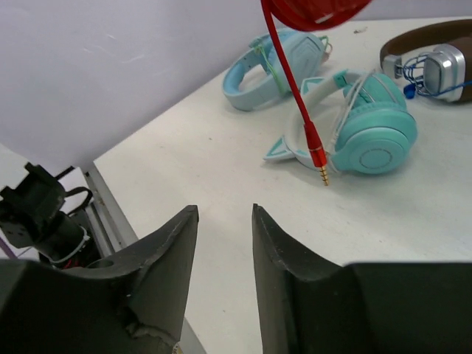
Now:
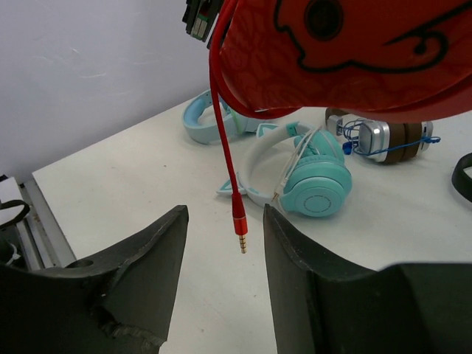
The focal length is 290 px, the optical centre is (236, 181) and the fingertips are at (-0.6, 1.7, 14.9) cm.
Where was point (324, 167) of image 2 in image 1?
[381, 115]
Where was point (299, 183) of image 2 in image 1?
[352, 137]
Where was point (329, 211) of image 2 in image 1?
[390, 165]
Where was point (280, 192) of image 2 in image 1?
[331, 150]
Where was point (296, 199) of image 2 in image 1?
[350, 156]
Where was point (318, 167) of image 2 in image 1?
[373, 117]
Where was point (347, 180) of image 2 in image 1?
[411, 127]
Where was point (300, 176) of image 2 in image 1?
[353, 130]
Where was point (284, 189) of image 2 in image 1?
[335, 146]
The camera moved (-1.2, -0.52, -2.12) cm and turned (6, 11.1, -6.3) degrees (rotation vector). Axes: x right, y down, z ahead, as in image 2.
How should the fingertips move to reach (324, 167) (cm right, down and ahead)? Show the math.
In image 1: (381, 115)
Lens distortion: small
With the camera's turn undone = (381, 115) rotated by (-6, -11.1, 6.3) degrees = (319, 162)
Disparity in x = 319 − 324 = -5 px, too small to triangulate
Estimated depth ≈ 35.4 cm
Right of the camera ≈ 10.9 cm
Down from the camera ≈ -1.8 cm
Offset = (right, down, depth) − fingertips = (10.9, -1.8, 35.4) − (-0.6, 1.7, 14.9) = (11.5, -3.5, 20.5) cm
Between the fingers? no
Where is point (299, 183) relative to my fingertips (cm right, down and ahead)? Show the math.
In image 1: (352, 137)
Lens distortion: small
With the camera's turn undone = (352, 137) rotated by (-6, -11.1, 6.3) degrees = (292, 178)
Disparity in x = 292 − 299 = -7 px, too small to triangulate
Estimated depth ≈ 36.1 cm
Right of the camera = (x − centre x) × depth ÷ focal length = (299 − 236) × 36.1 ÷ 290 = 7.8 cm
Down from the camera = (y − centre y) × depth ÷ focal length = (183 − 181) × 36.1 ÷ 290 = 0.2 cm
Offset = (right, down, depth) − fingertips = (7.8, 0.2, 36.1) − (-0.6, 1.7, 14.9) = (8.4, -1.5, 21.2) cm
Between the fingers? no
